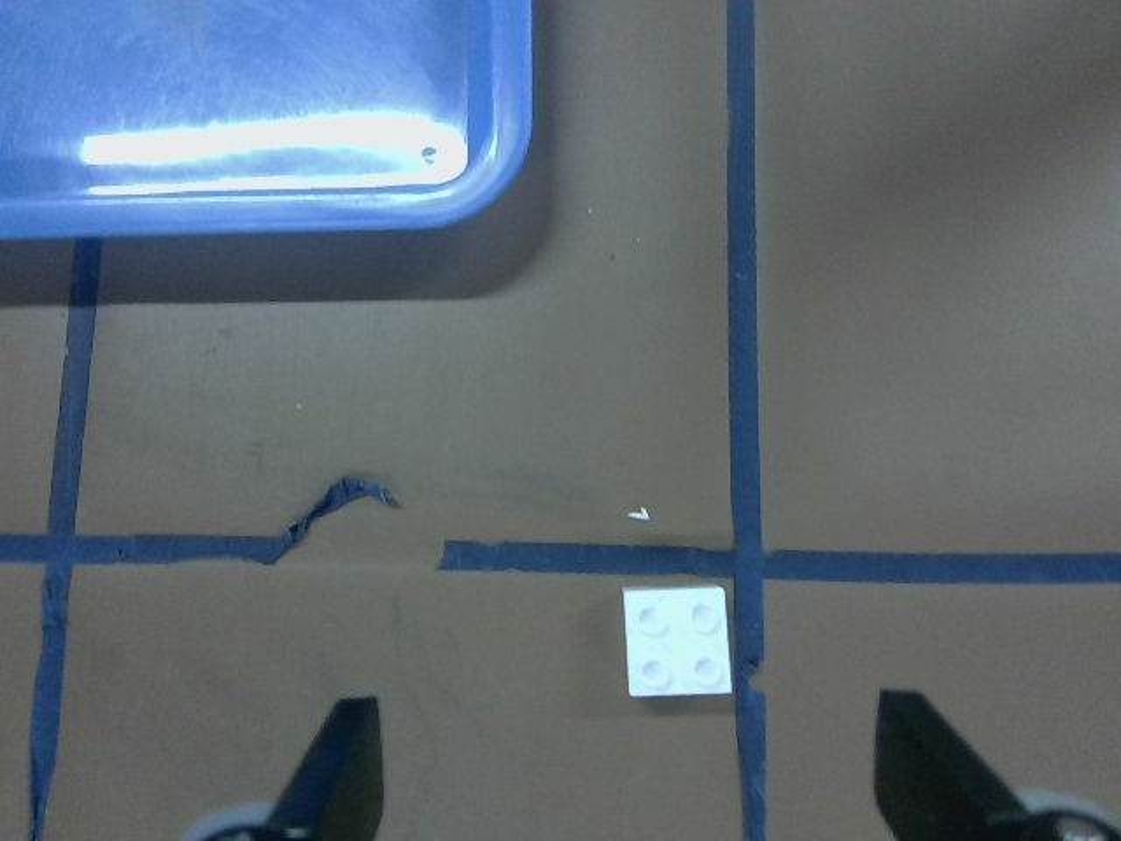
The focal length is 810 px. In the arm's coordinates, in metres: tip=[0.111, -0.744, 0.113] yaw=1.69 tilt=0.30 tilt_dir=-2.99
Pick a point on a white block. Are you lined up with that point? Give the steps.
White block: pixel (675, 626)
Spot straight below the gripper: (606, 659)
Offset right in the image ≈ 0.021 m
Offset up in the image ≈ 0.012 m
Image right, in the arm's axes = (cos(yaw), sin(yaw)) = (cos(1.69), sin(1.69)) = (-0.119, 0.993)
Image up, in the arm's axes = (-sin(yaw), cos(yaw)) = (-0.993, -0.119)
Move = offset right · image right + offset up · image up = 0.021 · (-0.119, 0.993) + 0.012 · (-0.993, -0.119) = (-0.014, 0.019) m
New position = tip + move = (0.111, -0.744) + (-0.014, 0.019) = (0.097, -0.725) m
Distance to move = √((-0.014)² + 0.019²) = 0.024 m
Lined up (within 0.02 m)? 0.024 ≥ 0.02, so no
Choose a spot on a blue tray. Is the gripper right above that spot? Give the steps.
Blue tray: pixel (158, 114)
Spot straight below the gripper: (606, 659)
Offset right in the image ≈ -0.162 m
Offset up in the image ≈ 0.200 m
Image right, in the arm's axes = (cos(yaw), sin(yaw)) = (cos(1.69), sin(1.69)) = (-0.119, 0.993)
Image up, in the arm's axes = (-sin(yaw), cos(yaw)) = (-0.993, -0.119)
Move = offset right · image right + offset up · image up = -0.162 · (-0.119, 0.993) + 0.200 · (-0.993, -0.119) = (-0.179, -0.185) m
New position = tip + move = (0.111, -0.744) + (-0.179, -0.185) = (-0.068, -0.929) m
Distance to move = √((-0.179)² + (-0.185)²) = 0.257 m
Lined up (within 0.02 m)? 0.257 ≥ 0.02, so no
